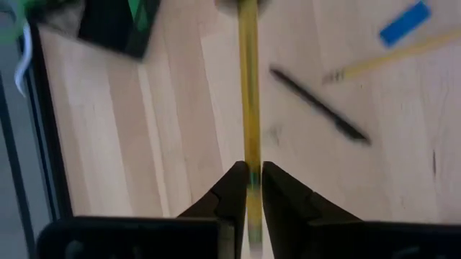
<question>If the camera turned away from the slim black pen near x=344, y=126 by mistake, from which edge of the view would the slim black pen near x=344, y=126 leave, left or right?</question>
<answer>Right.</answer>
<question>To wedge a folded napkin into the gap between the slim black pen near x=344, y=126 and the small blue block near x=416, y=14, which side of the slim black pen near x=344, y=126 should it go against, from the camera's view: right or left?</question>
<answer>Right.</answer>
<question>Sorting by position in the frame with the lowest in the image listed first, which of the small blue block near x=416, y=14 or the slim black pen near x=344, y=126 comes first?</question>
<answer>The slim black pen.</answer>
<question>Which sideways error, left or right from the camera's view, does the yellow pencil near x=349, y=72 have when the gripper is the reference?</question>
<answer>Right.</answer>
